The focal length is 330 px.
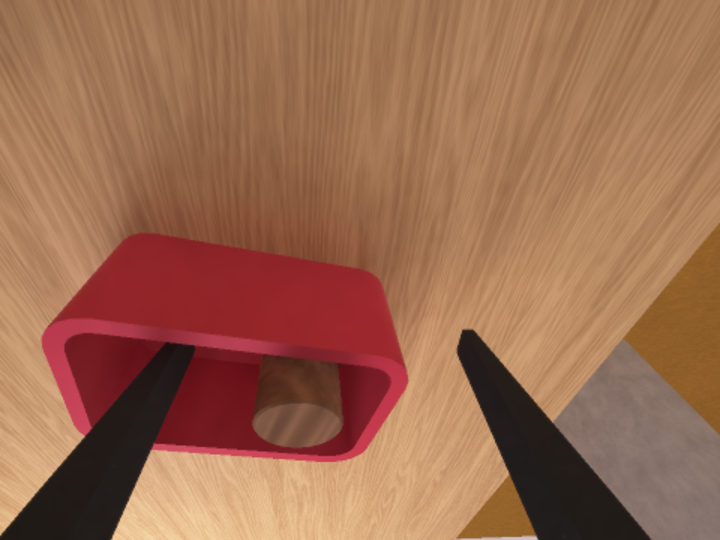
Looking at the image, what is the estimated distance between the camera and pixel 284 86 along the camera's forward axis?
10.8 cm

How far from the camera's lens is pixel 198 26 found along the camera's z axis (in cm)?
9.4

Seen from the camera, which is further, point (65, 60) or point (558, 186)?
point (558, 186)

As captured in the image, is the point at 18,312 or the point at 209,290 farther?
the point at 18,312

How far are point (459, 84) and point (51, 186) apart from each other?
6.17 inches

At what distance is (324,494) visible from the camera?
32.0cm

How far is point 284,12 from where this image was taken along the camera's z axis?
0.096m

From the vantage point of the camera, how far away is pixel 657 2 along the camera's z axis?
4.40 inches

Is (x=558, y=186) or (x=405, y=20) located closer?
(x=405, y=20)

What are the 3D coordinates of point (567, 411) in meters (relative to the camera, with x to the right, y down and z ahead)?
(0.798, 0.559, 1.401)

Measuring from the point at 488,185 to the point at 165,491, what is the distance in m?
0.365

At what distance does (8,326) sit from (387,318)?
196 mm

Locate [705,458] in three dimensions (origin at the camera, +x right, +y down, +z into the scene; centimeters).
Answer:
(91.5, 50.8, 100.5)

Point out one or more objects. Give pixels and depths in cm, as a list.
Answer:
- bin [225, 315]: 10.9 cm
- cylinder [297, 401]: 10.2 cm

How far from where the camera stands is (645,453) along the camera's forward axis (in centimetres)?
110.4

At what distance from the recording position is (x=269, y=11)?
9.5 centimetres

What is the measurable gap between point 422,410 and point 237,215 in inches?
7.50

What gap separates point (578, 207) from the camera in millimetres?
154
